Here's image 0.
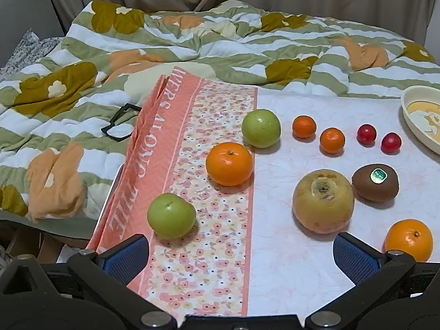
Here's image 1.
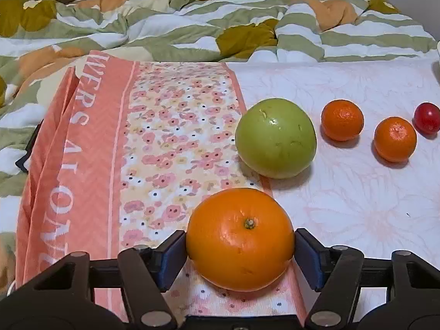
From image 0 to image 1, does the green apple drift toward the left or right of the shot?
right
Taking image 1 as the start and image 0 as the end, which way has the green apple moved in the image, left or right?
left
